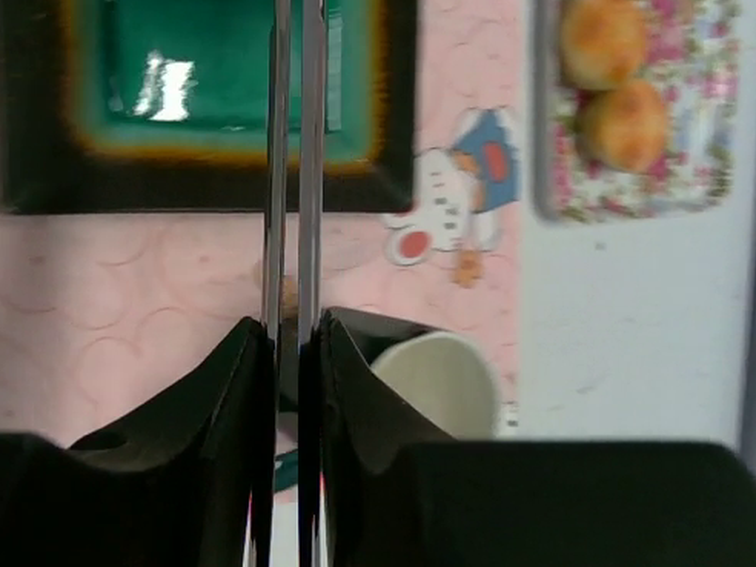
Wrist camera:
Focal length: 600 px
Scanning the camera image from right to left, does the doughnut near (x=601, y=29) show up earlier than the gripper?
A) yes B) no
A
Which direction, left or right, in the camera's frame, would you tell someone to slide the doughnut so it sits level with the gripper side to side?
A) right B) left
B
